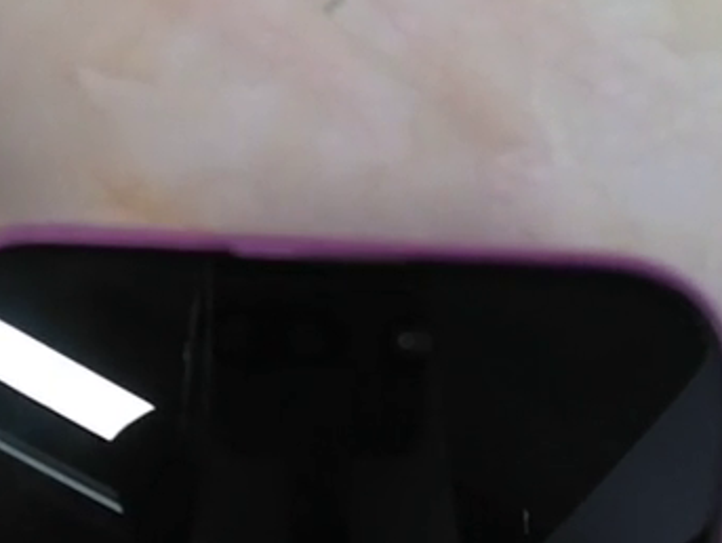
Work out how far point (270, 215) is from the camera's viewpoint. Roughly is fine. -> 16 cm
Work out how far point (287, 91) is from the camera's viewpoint. Roughly is fine. -> 17 cm
Work out how far point (592, 72) is from the camera's viewpoint. Roughly is fine. -> 17 cm
Work out how far point (350, 74) is from the camera's viewpoint. Roughly is fine. -> 17 cm
Work out how far point (331, 148) is from the camera's viewpoint. Roughly is fine. -> 17 cm
